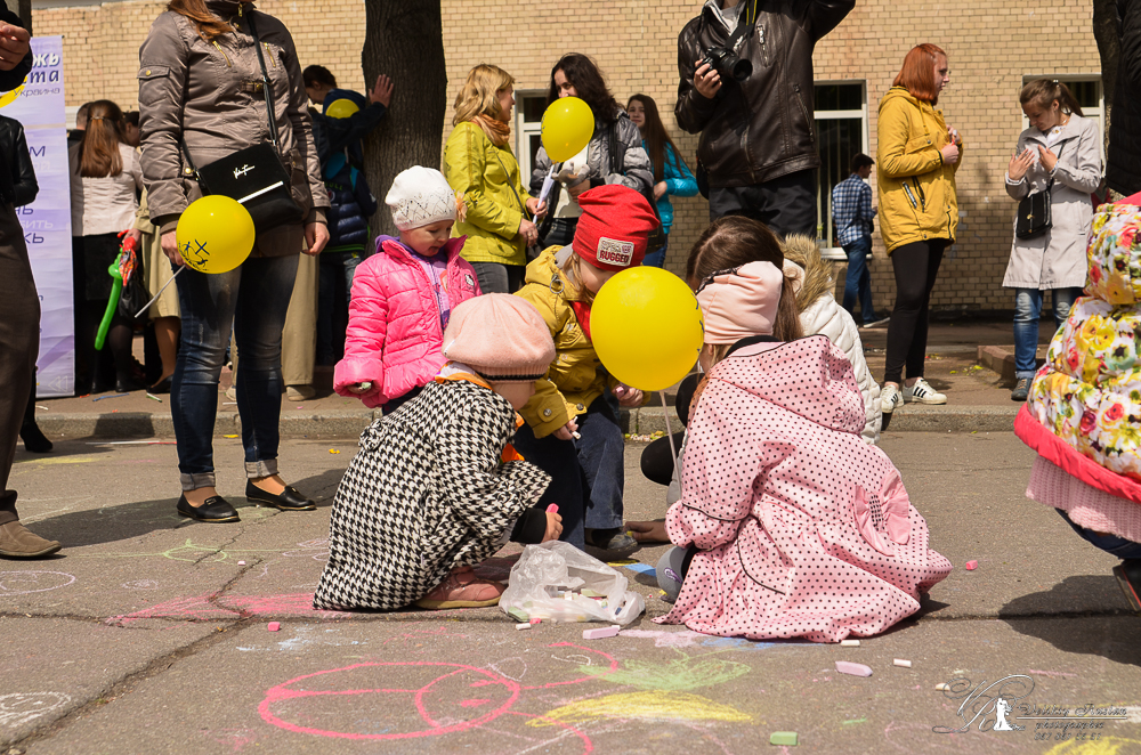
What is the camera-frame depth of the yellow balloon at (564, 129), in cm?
529.3
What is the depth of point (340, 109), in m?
7.64
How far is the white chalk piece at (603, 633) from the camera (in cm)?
292.4
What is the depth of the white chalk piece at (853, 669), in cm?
257.0
